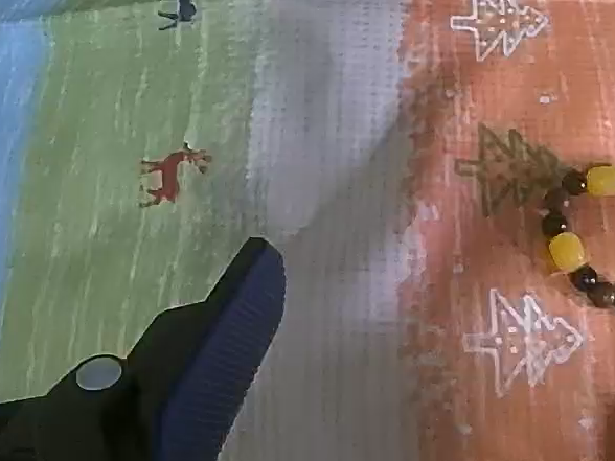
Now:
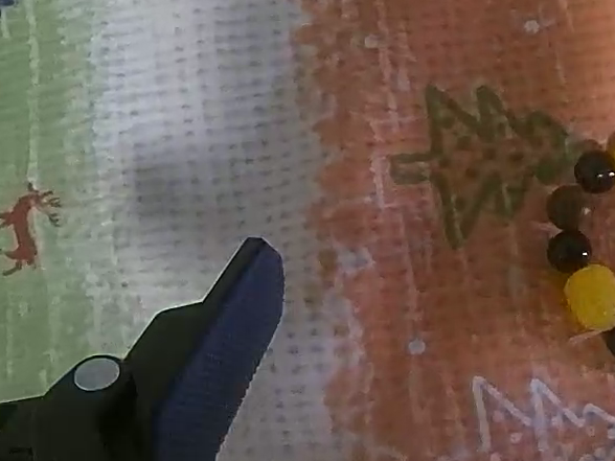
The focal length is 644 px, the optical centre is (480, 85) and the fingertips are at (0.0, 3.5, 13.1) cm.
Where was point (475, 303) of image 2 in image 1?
[496, 247]
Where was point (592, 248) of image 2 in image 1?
[568, 224]
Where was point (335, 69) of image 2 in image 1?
[425, 105]
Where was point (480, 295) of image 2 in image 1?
[499, 242]
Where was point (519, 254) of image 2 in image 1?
[524, 223]
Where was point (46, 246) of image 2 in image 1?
[190, 187]
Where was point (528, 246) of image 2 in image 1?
[530, 220]
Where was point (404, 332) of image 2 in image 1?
[451, 259]
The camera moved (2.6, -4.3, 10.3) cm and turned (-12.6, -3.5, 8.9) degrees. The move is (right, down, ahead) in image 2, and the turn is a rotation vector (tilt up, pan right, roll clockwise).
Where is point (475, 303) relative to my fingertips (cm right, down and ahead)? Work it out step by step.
Same point in image 1: (496, 247)
Lens distortion: small
With the camera's turn undone = (496, 247) rotated by (12.6, 3.5, -8.9) degrees = (548, 96)
Disparity in y = 96 - 303 = -207 px
Pixels from centre = 96 - 85 = 11 px
Depth = (focal length × move down - pixels from centre × move ahead) / disparity = (644 × (-4.3) - 11 × 10.3) / (-207) = (-2769.2 - 113.3) / (-207) = -2882.5 / (-207) = 13.9 cm
Right of the camera ≈ -0.1 cm
Down from the camera ≈ 4.9 cm
From the fingertips = (right, down, depth) - fingertips = (-0.1, 4.9, 13.9) - (0.0, 3.5, 13.1) = (-0.1, 1.4, 0.8) cm
Would closing now pinch that exact spot? maybe
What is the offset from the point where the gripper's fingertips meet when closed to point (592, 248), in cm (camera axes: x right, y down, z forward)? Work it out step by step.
Same point in image 1: (568, 224)
Lens distortion: small
With the camera's turn undone = (568, 224) rotated by (12.6, 3.5, -8.9) degrees = (616, 63)
Disparity in y = 63 - 248 = -185 px
Pixels from centre = 63 - 85 = -22 px
Depth = (focal length × move down - pixels from centre × move ahead) / disparity = (644 × (-4.3) - (-22) × 10.3) / (-185) = (-2769.2 - (-226.6)) / (-185) = -2542.6 / (-185) = 13.7 cm
Right of the camera ≈ 2.5 cm
Down from the camera ≈ 3.6 cm
From the fingertips = (right, down, depth) - fingertips = (2.5, 3.6, 13.7) - (0.0, 3.5, 13.1) = (2.5, 0.1, 0.6) cm
Would closing now pinch that exact spot? maybe
